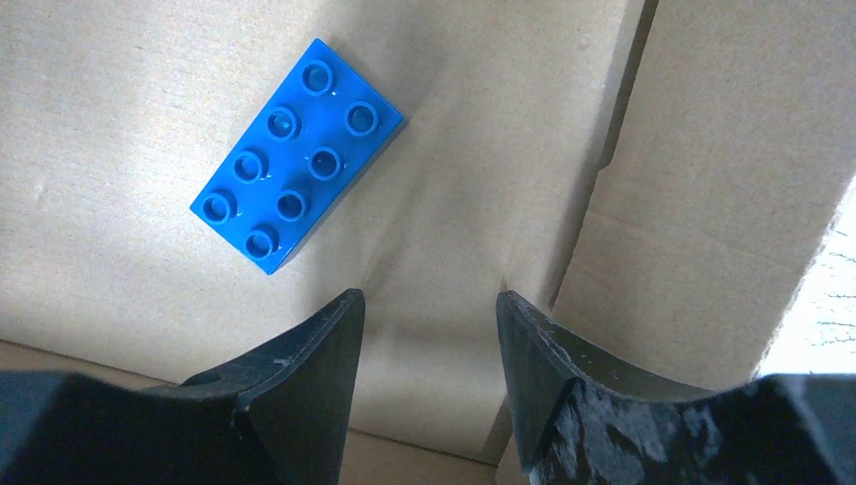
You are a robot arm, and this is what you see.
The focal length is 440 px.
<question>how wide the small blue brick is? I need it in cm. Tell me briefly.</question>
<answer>The span of the small blue brick from edge to edge is 3.3 cm.</answer>
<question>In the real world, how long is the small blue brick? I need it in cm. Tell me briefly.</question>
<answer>The true length of the small blue brick, not its pixel size, is 6.4 cm.</answer>
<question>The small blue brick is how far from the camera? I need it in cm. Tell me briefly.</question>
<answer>In camera coordinates, the small blue brick has a depth of 12.6 cm.</answer>
